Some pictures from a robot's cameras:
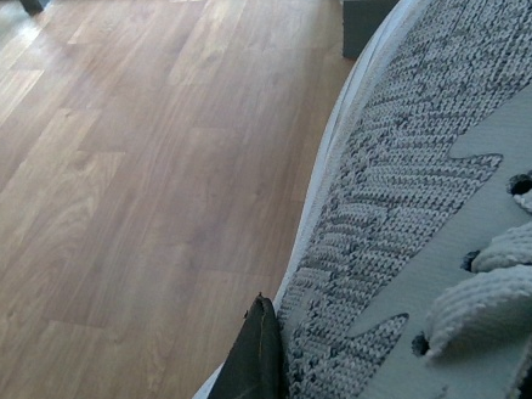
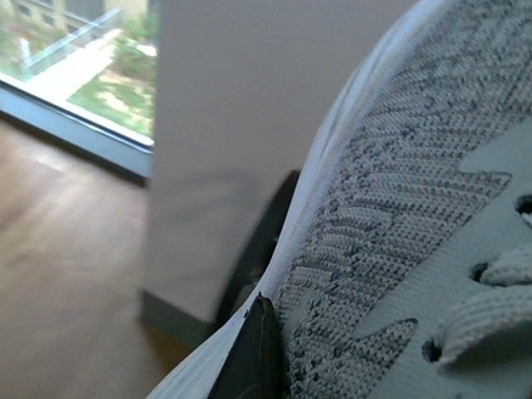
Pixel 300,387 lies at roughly 0.076 m from the camera.
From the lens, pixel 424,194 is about 0.082 m away.
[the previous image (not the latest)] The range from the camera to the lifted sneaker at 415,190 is 0.082 m.
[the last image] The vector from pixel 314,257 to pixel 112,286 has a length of 0.991 m.
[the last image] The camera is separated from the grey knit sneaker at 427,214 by 0.079 m.
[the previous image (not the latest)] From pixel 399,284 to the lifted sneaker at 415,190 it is 0.017 m.
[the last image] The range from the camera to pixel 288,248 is 0.101 m.
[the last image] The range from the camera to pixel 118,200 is 1.191 m.
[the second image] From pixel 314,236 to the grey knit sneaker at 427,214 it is 0.024 m.
